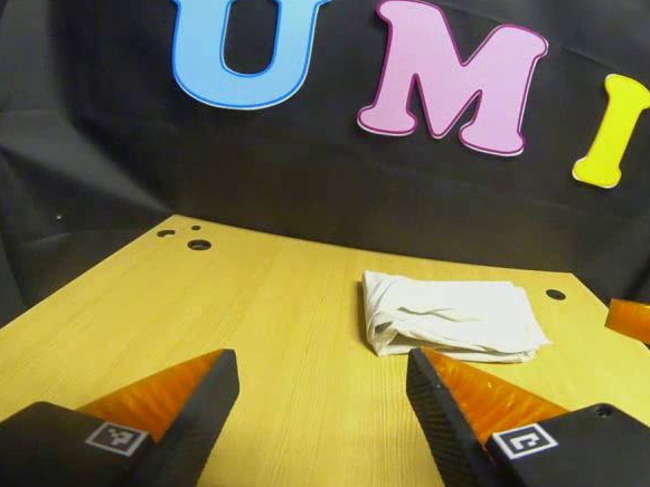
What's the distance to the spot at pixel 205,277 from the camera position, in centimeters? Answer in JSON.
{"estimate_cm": 67.9}
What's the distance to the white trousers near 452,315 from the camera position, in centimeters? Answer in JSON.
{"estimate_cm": 56.9}
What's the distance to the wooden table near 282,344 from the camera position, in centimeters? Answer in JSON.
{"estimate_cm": 53.7}
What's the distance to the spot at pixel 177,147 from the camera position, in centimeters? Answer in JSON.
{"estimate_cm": 74.8}
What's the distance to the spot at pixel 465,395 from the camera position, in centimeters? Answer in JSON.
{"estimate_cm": 11.4}
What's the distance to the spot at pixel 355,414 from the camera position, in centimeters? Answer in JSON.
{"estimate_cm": 42.2}
